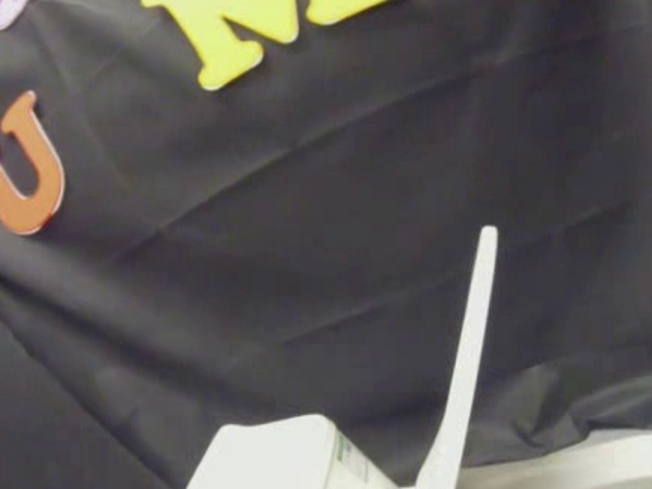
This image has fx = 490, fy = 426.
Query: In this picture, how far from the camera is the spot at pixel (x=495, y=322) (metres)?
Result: 0.990 metres
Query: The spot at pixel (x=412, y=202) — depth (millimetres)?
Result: 898 millimetres
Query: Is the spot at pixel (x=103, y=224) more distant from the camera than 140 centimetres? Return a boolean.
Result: false
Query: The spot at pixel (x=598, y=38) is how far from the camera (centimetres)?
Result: 68.6 centimetres
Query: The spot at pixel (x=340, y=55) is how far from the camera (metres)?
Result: 0.784 metres
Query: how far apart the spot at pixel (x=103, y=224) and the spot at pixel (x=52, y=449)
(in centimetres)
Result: 66.6 centimetres
